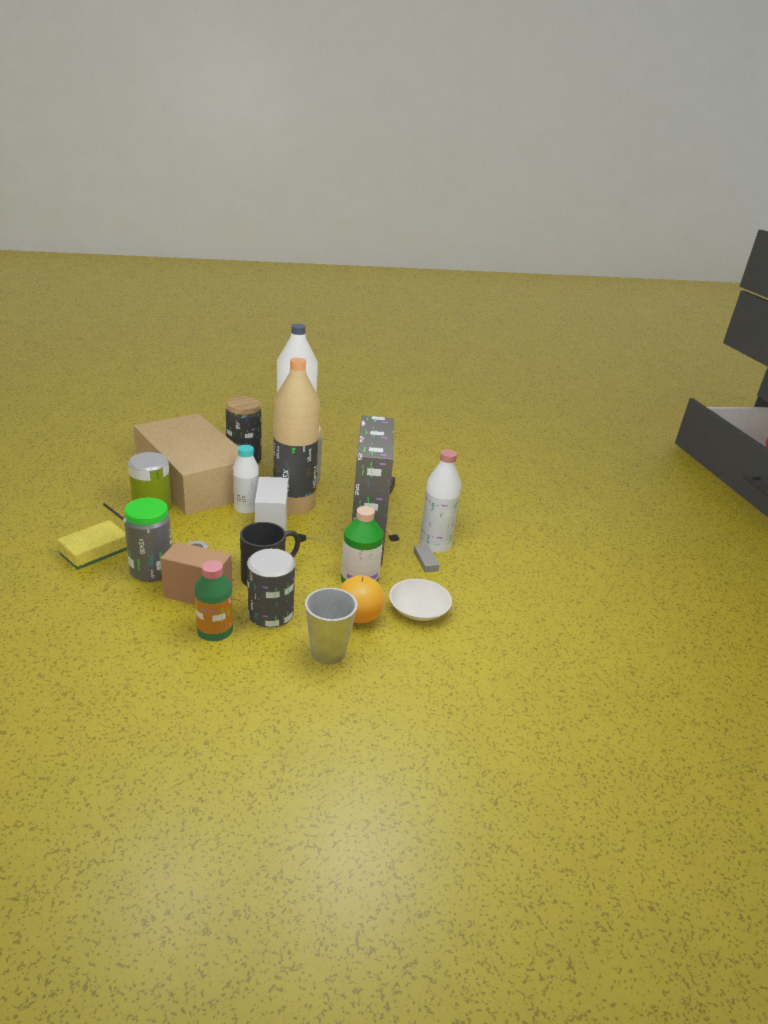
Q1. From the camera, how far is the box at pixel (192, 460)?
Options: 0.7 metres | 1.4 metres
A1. 1.4 metres

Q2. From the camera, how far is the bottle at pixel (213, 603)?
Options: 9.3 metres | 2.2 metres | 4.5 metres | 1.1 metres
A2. 1.1 metres

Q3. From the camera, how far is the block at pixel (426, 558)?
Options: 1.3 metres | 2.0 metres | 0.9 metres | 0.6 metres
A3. 1.3 metres

